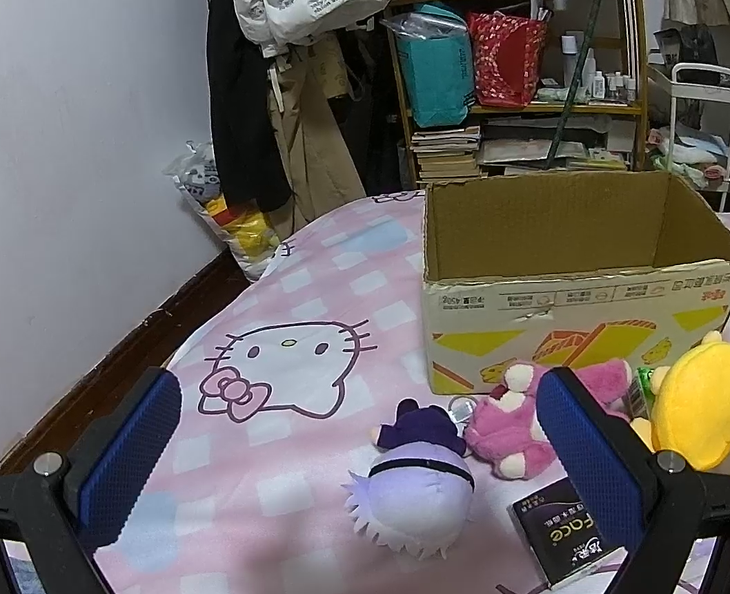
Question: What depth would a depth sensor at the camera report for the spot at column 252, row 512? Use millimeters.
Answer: 261 mm.

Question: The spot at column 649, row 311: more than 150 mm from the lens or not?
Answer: Yep.

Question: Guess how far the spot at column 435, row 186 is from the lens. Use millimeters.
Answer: 356 mm.

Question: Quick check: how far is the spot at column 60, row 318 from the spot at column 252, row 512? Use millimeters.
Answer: 946 mm.

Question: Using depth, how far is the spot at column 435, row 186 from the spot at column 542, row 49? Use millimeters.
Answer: 887 mm.

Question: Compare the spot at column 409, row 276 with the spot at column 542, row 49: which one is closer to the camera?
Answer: The spot at column 409, row 276.

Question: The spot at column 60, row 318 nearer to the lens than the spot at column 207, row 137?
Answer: Yep.

